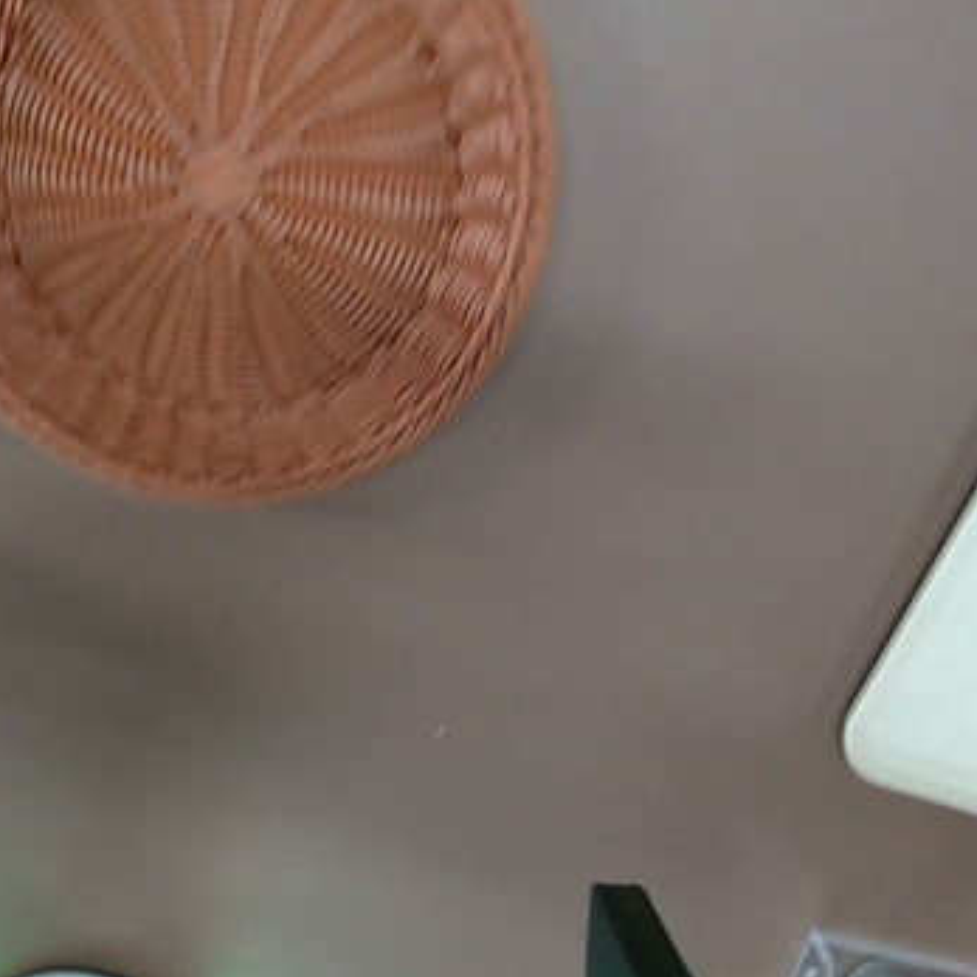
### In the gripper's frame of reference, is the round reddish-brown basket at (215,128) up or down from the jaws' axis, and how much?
Up by 7.3in

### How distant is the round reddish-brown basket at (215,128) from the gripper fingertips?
Roughly 16.3in

